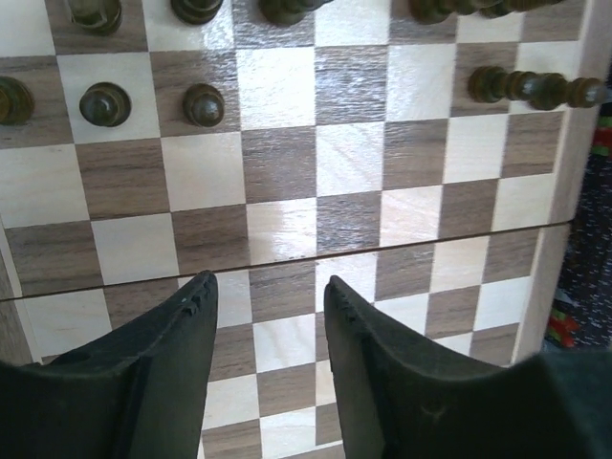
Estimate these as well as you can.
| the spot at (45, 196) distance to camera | 14.6 centimeters |
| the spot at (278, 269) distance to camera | 18.6 centimeters |
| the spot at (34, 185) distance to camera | 14.4 centimeters |
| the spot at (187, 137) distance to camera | 15.5 centimeters |
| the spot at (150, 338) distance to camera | 8.3 centimeters |
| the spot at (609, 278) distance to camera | 21.8 centimeters |
